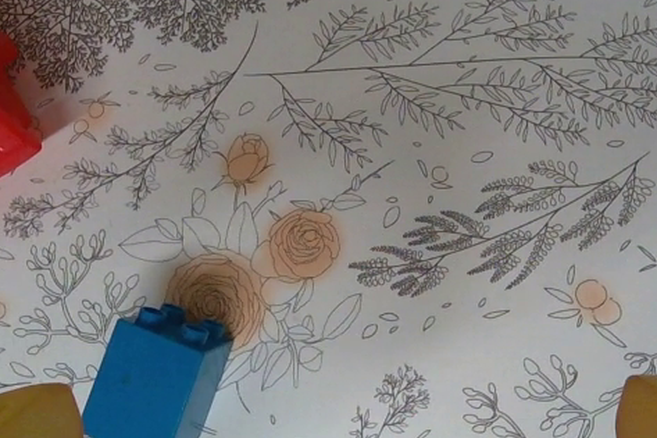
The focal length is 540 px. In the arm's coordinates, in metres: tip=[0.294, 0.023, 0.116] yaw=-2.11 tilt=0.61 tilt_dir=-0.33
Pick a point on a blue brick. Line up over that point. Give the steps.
Blue brick: at (160, 387)
Going straight down, the gripper lands at: (388, 343)
Offset right in the image ≈ -0.070 m
Offset up in the image ≈ -0.011 m
Image right, in the arm's axes = (cos(yaw), sin(yaw)) = (cos(-2.11), sin(-2.11)) = (-0.513, -0.858)
Image up, in the arm's axes = (-sin(yaw), cos(yaw)) = (0.858, -0.513)
Move = offset right · image right + offset up · image up = -0.070 · (-0.513, -0.858) + (-0.011) · (0.858, -0.513) = (0.026, 0.066) m
Target = tip + move = (0.294, 0.023) + (0.026, 0.066) = (0.320, 0.089) m
Distance to move = √(0.026² + 0.066²) = 0.071 m
Lined up before the move (within 0.02 m)? 0.071 ≥ 0.02, so no
